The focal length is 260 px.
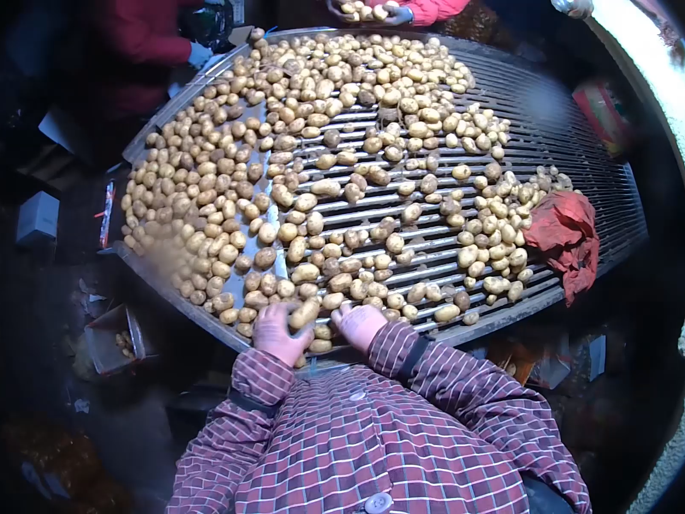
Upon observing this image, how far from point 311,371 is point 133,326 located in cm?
64.0

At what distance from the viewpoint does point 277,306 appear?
0.428 m

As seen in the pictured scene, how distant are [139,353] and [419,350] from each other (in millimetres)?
801

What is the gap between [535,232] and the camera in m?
0.569

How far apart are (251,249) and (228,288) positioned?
0.331 ft

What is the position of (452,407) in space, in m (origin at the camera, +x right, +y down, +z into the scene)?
(0.162, 0.224, 0.320)

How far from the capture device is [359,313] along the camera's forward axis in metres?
0.472

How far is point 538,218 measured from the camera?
58.2 cm

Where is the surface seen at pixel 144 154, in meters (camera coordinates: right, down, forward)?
(-0.565, -0.290, 0.551)

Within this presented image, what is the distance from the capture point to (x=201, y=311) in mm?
490

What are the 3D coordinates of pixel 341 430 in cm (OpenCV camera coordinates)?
(-0.1, 16.3, 20.8)

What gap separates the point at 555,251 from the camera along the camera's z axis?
593 mm

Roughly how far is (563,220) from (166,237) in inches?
42.90

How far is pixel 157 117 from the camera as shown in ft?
1.749

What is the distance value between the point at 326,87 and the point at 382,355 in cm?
64.7

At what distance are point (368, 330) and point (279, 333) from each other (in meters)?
0.156

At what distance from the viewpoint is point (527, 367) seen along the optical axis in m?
0.819

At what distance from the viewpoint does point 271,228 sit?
1.781 feet
